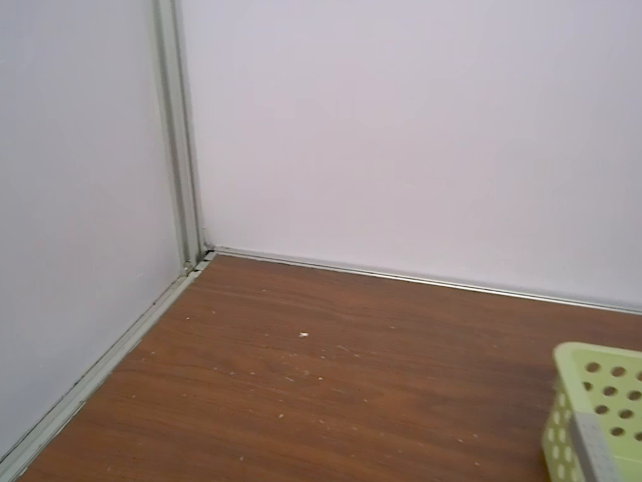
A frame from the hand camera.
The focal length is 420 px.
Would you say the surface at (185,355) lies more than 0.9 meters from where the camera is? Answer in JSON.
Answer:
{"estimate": false}
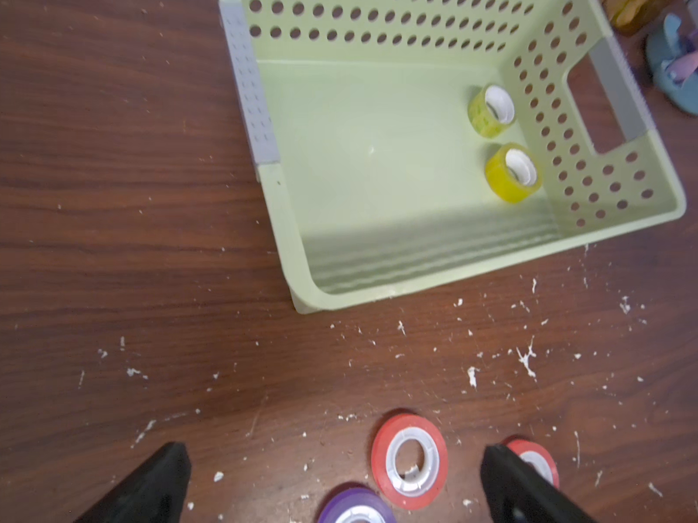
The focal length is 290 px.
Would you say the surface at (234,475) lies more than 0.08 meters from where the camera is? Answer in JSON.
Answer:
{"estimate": true}
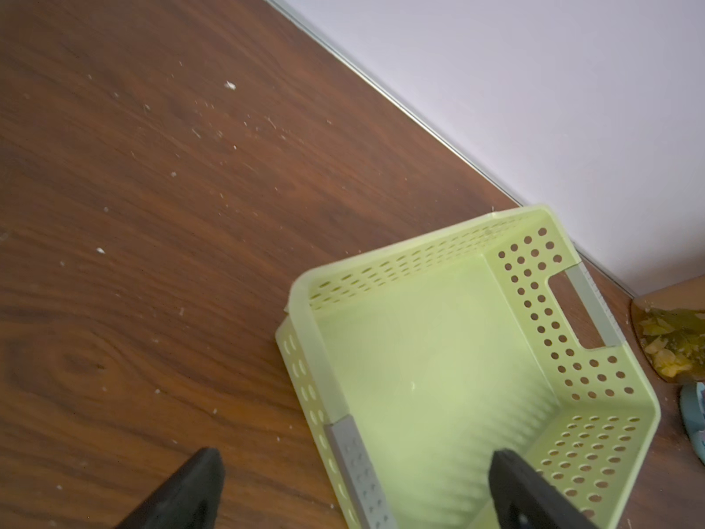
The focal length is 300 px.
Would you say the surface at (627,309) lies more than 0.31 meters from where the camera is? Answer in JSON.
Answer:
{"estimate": true}
